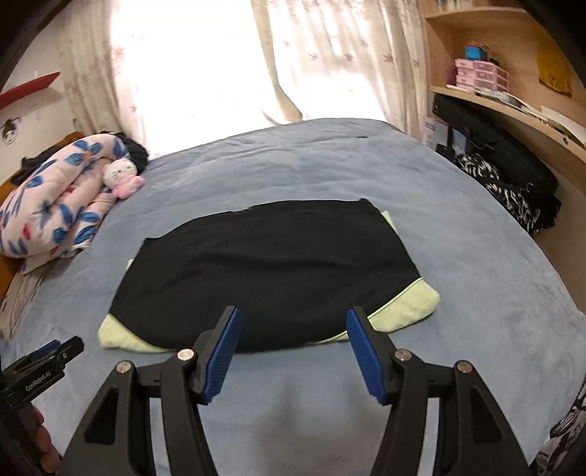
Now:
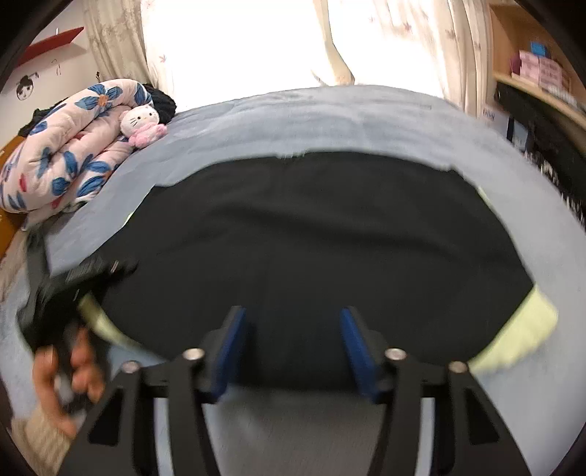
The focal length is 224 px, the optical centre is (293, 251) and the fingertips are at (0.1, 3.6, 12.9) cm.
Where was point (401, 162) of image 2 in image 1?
[322, 202]
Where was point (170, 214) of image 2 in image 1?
[165, 260]
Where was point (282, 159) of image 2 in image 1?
[235, 214]
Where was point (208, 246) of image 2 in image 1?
[194, 279]
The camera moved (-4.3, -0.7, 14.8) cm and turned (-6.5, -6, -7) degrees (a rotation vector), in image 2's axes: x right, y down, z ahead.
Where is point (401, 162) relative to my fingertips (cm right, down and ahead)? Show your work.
In image 1: (322, 202)
Lens distortion: too large to triangulate
Estimated depth ≈ 25.8 cm
Right of the camera ≈ 14.5 cm
Down from the camera ≈ -12.0 cm
Offset = (right, down, depth) - fingertips = (14.5, -12.0, 25.8) - (0.1, 3.6, 12.9) = (14.4, -15.6, 12.9) cm
Between the fingers? no
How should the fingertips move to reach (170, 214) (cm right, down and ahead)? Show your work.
In image 1: (165, 260)
Lens distortion: too large to triangulate
Estimated depth ≈ 25.3 cm
Right of the camera ≈ -15.7 cm
Down from the camera ≈ -4.8 cm
Offset = (right, down, depth) - fingertips = (-15.7, -4.8, 25.3) - (0.1, 3.6, 12.9) = (-15.8, -8.4, 12.4) cm
Between the fingers? no
